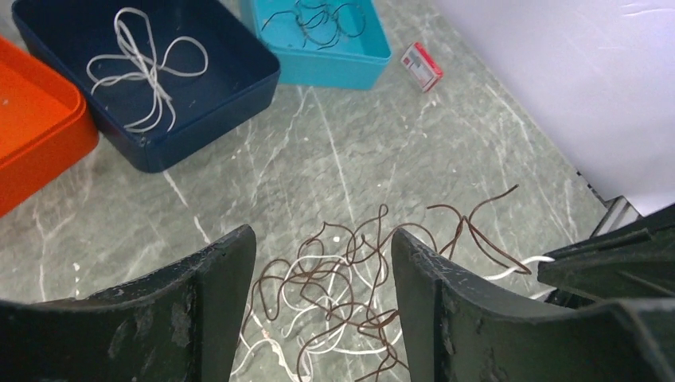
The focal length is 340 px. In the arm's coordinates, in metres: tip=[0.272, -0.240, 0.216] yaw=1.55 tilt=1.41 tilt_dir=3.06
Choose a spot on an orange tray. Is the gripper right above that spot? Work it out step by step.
Orange tray: pixel (48, 129)
Where the gripper would land: (249, 313)
Gap right in the image ≈ -0.182 m
Gap up in the image ≈ 0.114 m
Image right, in the arm's axes = (cos(yaw), sin(yaw)) = (cos(1.55), sin(1.55)) = (0.021, 1.000)
Image up, in the arm's axes = (-sin(yaw), cos(yaw)) = (-1.000, 0.021)
Move = gap right × image right + gap up × image up = -0.182 × (0.021, 1.000) + 0.114 × (-1.000, 0.021) = (-0.118, -0.180) m
Goal = tip + move = (0.272, -0.240) + (-0.118, -0.180) = (0.154, -0.420) m
Distance to move = √((-0.118)² + (-0.180)²) = 0.215 m
Lined up (within 0.02 m)? 0.215 ≥ 0.02, so no
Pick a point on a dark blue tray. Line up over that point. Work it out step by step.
Dark blue tray: pixel (66, 31)
Where the gripper would land: (249, 313)
Gap right in the image ≈ -0.228 m
Gap up in the image ≈ 0.258 m
Image right, in the arm's axes = (cos(yaw), sin(yaw)) = (cos(1.55), sin(1.55)) = (0.021, 1.000)
Image up, in the arm's axes = (-sin(yaw), cos(yaw)) = (-1.000, 0.021)
Move = gap right × image right + gap up × image up = -0.228 × (0.021, 1.000) + 0.258 × (-1.000, 0.021) = (-0.263, -0.223) m
Goal = tip + move = (0.272, -0.240) + (-0.263, -0.223) = (0.009, -0.463) m
Distance to move = √((-0.263)² + (-0.223)²) = 0.345 m
Lined up before moving (within 0.02 m)? 0.345 ≥ 0.02, so no
